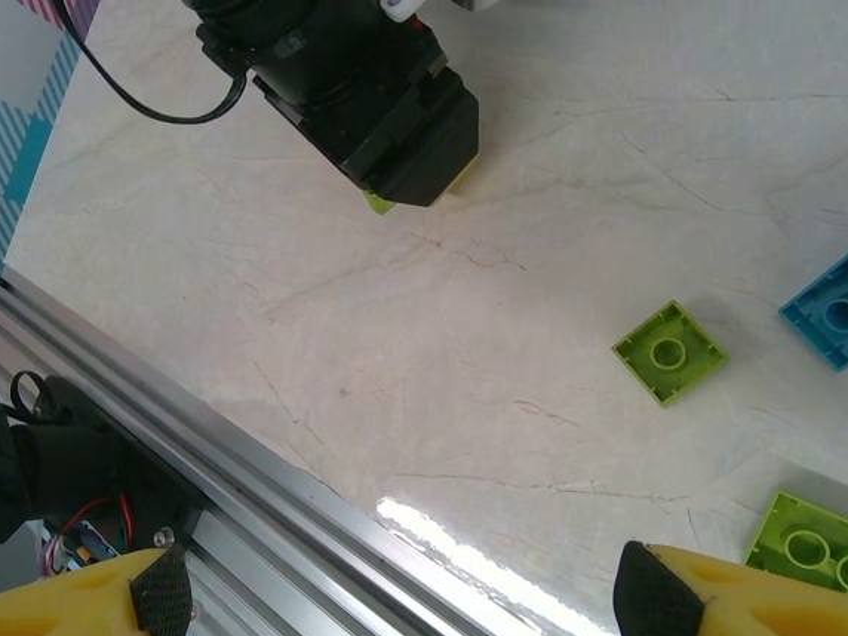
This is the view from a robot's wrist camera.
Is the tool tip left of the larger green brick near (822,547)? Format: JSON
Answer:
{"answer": true}
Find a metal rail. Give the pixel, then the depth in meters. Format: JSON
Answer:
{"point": [297, 550], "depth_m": 0.339}
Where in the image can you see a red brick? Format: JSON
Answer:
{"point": null}
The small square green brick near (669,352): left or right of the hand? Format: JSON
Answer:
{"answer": "right"}
